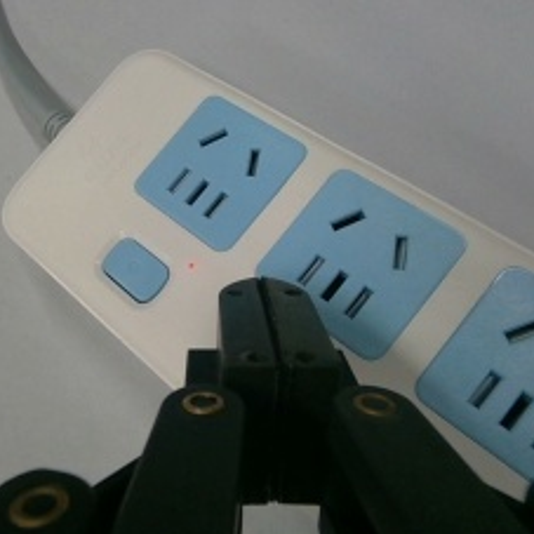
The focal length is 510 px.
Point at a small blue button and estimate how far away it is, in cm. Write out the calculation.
Location: (135, 269)
Edges: (119, 286), (151, 255)
Apparent size = √((151 − 119)² + (286 − 255)²) = 45 px
Real size ≈ 1.1 cm
Distance from the camera = focal length × real size / apparent size = 510 × 1.1 / 45 = 12.5 cm
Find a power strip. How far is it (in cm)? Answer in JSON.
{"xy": [184, 194], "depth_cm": 13.0}
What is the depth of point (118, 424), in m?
0.147
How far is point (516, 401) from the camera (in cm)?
9.6
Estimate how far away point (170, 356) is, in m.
0.119
